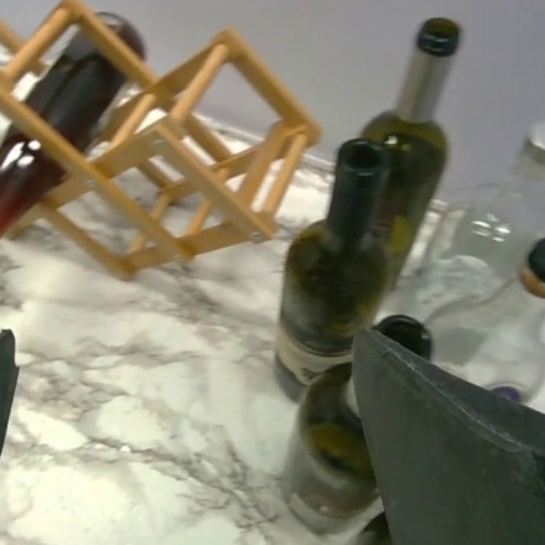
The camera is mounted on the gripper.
remaining TCP advance to the labelled bottle at (328, 481): 4.3 centimetres
the olive-green wine bottle at (413, 139) horizontal side vs hand: Right
the wine rack at (136, 147) z-depth: 43.7 centimetres
axial distance tip to the olive-green wine bottle at (413, 139): 26.8 centimetres
